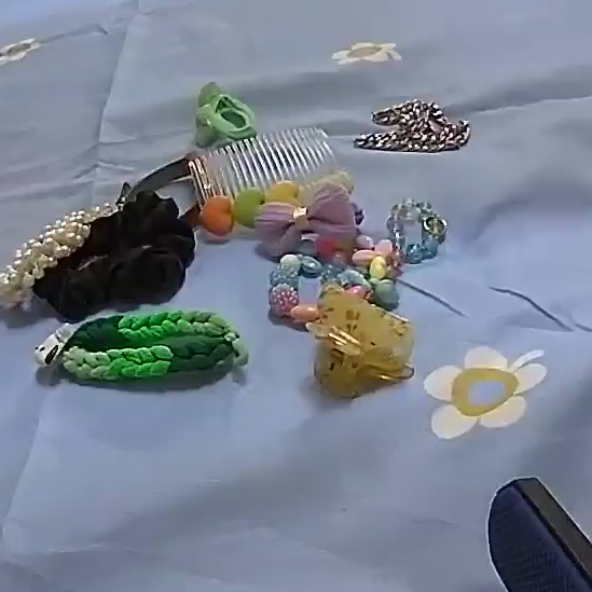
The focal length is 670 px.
> After swapping the pearl scrunchie with the green braided clip, is the pearl scrunchie on the left or right side of the green braided clip, as seen by the camera?
right
> Relative to the pearl scrunchie, is the camera's pointing error a leftward one?
no
> Rejecting the object shown higher in the frame, which of the green braided clip or the pearl scrunchie would be chosen?
the green braided clip
> Which side, left or right, should the arm veer to avoid clipping the green braided clip?
right
